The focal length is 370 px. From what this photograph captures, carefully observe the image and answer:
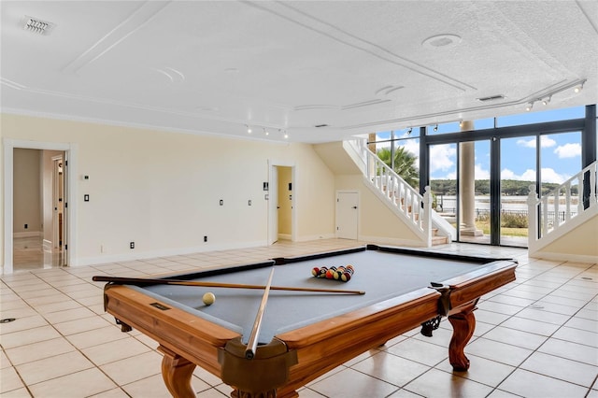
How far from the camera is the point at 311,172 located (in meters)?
10.5

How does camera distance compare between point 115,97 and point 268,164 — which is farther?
point 268,164

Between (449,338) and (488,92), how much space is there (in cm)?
354

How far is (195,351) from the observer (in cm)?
142

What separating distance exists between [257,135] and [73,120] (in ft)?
12.1

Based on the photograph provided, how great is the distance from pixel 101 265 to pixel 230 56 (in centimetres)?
481

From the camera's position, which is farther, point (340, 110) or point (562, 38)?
point (340, 110)

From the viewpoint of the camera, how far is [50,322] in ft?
12.3

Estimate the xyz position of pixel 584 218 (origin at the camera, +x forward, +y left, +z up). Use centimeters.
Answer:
(713, -545, -37)

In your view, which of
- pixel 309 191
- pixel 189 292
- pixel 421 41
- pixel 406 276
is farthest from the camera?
pixel 309 191

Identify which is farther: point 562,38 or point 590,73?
point 590,73

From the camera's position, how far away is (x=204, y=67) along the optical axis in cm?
409

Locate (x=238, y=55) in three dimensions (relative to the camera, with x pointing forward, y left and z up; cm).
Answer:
(372, 60, 143)

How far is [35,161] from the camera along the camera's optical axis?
10.9 metres

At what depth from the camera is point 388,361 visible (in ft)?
9.59

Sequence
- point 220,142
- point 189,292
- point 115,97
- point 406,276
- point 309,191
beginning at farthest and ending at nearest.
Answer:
1. point 309,191
2. point 220,142
3. point 115,97
4. point 406,276
5. point 189,292

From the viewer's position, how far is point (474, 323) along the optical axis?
284cm

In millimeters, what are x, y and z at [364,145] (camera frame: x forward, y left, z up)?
(10398, -1833, 1495)

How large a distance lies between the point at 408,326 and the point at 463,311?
1.10m

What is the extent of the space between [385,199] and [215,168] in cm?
444

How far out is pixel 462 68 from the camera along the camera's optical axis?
4184 millimetres

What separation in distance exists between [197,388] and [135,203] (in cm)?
551

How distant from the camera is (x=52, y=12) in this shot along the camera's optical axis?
2809 mm
